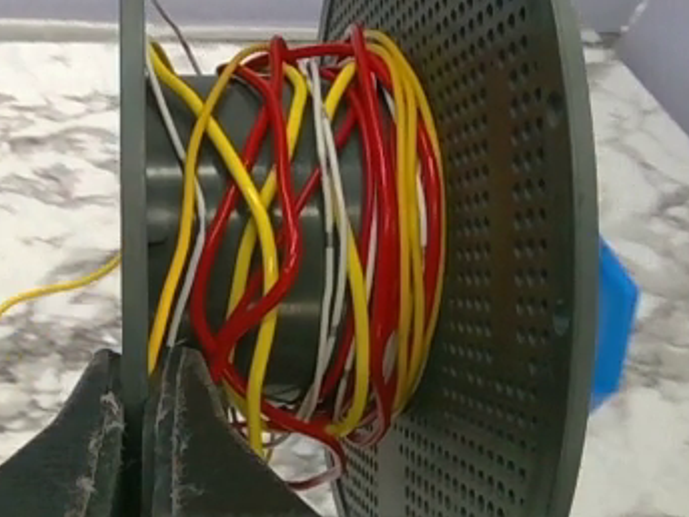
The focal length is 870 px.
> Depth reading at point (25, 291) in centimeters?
Around 53.3cm
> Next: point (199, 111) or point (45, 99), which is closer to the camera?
Point (199, 111)
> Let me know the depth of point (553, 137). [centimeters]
Around 14.0cm
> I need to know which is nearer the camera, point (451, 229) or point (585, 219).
Point (585, 219)
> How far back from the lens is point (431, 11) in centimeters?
Around 18.2cm
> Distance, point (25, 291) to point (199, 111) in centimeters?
Around 40.9cm
